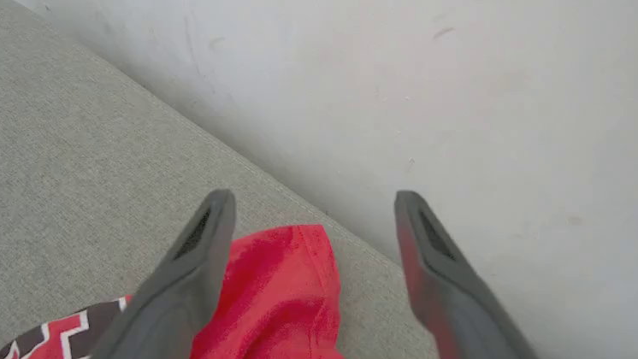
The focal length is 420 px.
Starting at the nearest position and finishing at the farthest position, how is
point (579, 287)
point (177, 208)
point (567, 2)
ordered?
1. point (567, 2)
2. point (177, 208)
3. point (579, 287)

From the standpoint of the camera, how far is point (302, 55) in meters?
0.35

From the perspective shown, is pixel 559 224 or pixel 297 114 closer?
pixel 559 224

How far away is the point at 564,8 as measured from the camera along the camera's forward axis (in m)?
0.23

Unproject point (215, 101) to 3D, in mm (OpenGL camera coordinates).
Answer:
(-114, 85, -456)

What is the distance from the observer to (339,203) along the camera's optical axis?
1.490 feet

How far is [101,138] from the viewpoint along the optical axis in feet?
1.07

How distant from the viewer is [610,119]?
0.25 meters

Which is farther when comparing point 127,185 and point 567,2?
point 127,185

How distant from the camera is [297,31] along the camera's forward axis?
334 millimetres

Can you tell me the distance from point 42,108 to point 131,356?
1.108 feet

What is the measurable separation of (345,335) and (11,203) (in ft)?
0.76

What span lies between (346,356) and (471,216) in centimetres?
16.7

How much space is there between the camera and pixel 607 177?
10.93 inches

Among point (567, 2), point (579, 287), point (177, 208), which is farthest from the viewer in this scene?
point (579, 287)

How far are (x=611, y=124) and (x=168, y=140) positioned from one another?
0.31 m

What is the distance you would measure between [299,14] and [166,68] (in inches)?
8.36

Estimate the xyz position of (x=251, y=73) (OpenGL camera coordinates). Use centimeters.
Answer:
(-6.5, 10.1, -39.5)

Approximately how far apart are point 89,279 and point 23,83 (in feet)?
0.65

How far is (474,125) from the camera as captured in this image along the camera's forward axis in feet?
1.00

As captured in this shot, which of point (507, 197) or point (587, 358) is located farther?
point (587, 358)

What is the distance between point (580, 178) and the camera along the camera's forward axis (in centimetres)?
28.8

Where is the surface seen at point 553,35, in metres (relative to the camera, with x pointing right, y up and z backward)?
(0.135, 0.083, -0.238)
